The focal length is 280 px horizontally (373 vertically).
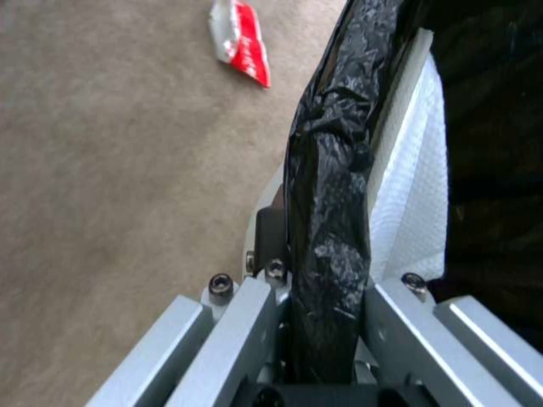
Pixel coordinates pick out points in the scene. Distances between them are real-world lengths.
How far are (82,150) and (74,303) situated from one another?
16.8 cm

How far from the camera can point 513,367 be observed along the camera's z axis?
2.64 inches

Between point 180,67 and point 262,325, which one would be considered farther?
point 180,67

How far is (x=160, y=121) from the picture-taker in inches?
18.61

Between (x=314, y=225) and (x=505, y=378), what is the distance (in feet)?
0.196

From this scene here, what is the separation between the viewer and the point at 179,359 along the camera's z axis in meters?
0.077

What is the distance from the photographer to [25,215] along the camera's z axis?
35.6cm

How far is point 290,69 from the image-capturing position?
62.2 centimetres

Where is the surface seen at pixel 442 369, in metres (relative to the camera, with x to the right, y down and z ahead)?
(0.042, 0.031, 0.066)

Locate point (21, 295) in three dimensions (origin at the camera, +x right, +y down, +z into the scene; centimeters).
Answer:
(-30.3, 8.5, 33.1)

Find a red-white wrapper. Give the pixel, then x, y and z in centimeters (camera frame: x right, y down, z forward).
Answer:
(240,42), at (-5.6, -23.5, 53.3)

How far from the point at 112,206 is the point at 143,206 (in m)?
0.041

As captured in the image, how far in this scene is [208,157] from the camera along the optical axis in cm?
48.9

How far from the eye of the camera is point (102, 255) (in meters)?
0.375

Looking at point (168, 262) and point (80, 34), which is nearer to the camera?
point (168, 262)

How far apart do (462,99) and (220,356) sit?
182mm

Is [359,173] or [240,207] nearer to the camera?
[359,173]

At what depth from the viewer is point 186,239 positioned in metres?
0.431
